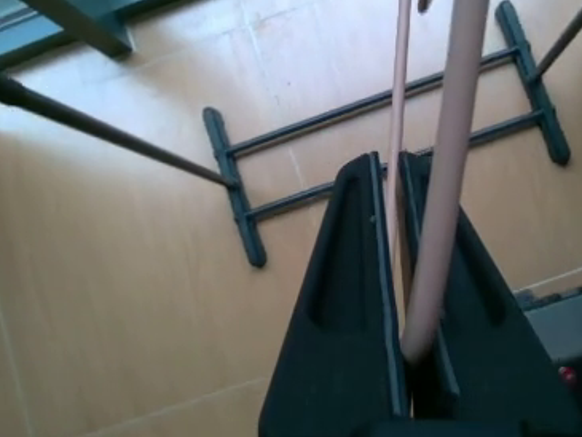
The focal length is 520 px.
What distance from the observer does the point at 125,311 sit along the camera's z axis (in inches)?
51.36

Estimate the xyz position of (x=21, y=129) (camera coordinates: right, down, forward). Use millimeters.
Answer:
(-677, -227, 1388)

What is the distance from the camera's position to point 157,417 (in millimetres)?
1274

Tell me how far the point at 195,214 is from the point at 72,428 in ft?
1.900

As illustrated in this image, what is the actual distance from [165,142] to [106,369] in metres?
0.557

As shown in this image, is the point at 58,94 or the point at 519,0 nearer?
the point at 519,0

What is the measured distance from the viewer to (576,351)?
86.9 cm

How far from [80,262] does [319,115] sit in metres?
0.681

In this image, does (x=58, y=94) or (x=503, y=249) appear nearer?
(x=503, y=249)

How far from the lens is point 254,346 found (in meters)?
1.240

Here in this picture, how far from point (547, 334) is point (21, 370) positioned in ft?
3.926

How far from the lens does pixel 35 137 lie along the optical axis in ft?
4.523

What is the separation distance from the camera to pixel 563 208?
3.675ft

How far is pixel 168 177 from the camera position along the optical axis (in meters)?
1.303

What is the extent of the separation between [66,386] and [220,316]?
410mm

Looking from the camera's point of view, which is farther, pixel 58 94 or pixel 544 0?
pixel 58 94

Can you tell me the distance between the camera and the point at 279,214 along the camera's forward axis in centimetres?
124.6

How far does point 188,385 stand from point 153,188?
1.550 feet

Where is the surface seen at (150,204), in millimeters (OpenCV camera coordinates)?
(-336, -35, 1309)

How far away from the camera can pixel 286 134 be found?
1.239 metres

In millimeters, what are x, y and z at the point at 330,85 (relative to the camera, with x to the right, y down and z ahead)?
(95, -319, 1234)
